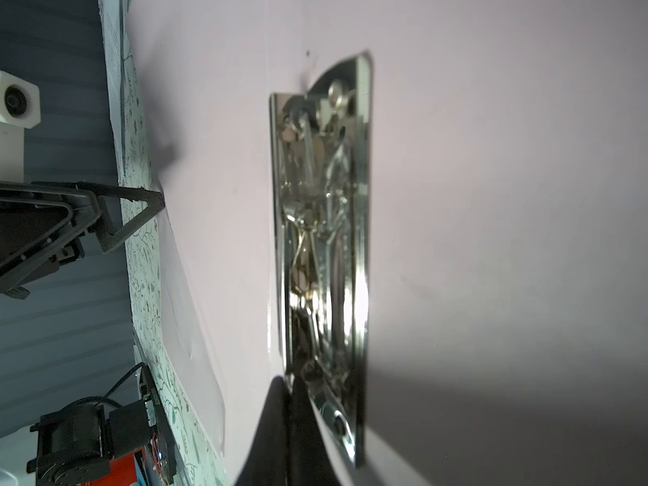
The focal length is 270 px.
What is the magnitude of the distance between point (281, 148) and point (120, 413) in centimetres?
50.3

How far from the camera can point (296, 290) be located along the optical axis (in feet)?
0.300

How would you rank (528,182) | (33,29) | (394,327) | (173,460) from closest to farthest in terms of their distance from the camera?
(528,182), (394,327), (173,460), (33,29)

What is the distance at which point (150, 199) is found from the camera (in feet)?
0.769

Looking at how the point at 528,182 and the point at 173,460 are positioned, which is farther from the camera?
the point at 173,460

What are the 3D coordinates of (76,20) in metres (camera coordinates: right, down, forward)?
(-0.505, -0.427, 0.486)

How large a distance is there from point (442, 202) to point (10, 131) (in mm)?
291

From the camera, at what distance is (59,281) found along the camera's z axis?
20.79 inches

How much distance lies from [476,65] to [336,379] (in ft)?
0.265

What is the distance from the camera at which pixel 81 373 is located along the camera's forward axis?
582mm

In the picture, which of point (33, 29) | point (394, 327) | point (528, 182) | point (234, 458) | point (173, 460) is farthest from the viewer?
point (33, 29)

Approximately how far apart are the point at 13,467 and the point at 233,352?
0.396m

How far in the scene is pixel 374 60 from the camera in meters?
0.055

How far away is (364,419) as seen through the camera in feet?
0.272

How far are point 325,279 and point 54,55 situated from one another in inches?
29.68

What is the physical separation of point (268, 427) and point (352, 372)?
2.7cm

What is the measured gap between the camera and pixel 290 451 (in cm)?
6.6

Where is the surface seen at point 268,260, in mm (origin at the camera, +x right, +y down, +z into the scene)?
(-22, 6, 103)

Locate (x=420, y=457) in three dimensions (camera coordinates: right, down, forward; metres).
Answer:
(0.023, 0.049, 0.071)

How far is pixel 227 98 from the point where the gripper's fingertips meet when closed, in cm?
10.6

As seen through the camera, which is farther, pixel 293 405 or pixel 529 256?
pixel 293 405

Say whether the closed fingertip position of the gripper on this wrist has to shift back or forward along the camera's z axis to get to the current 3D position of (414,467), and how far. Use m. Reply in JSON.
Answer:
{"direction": "back", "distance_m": 0.021}

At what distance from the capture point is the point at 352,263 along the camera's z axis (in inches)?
3.02

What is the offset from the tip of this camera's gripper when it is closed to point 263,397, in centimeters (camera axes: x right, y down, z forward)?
(-1.5, 2.0, 3.2)

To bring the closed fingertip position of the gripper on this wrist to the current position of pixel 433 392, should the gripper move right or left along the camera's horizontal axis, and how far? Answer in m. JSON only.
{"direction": "right", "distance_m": 0.037}

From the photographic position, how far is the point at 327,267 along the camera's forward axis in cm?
8.4

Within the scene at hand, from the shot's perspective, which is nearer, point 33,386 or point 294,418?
point 294,418
